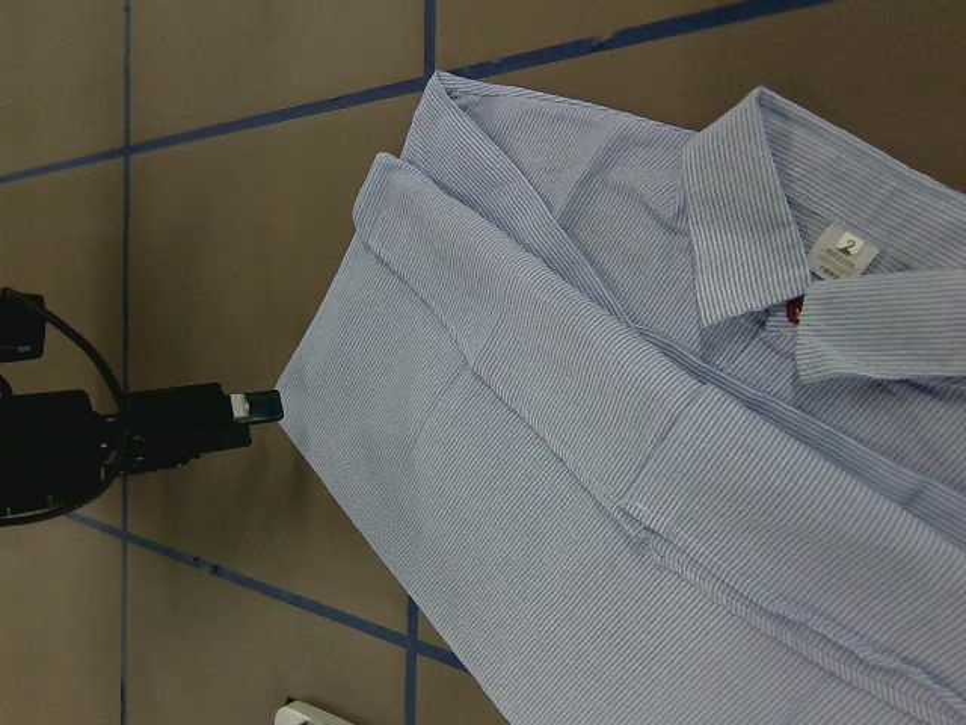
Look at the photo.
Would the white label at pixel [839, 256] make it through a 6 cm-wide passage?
Yes
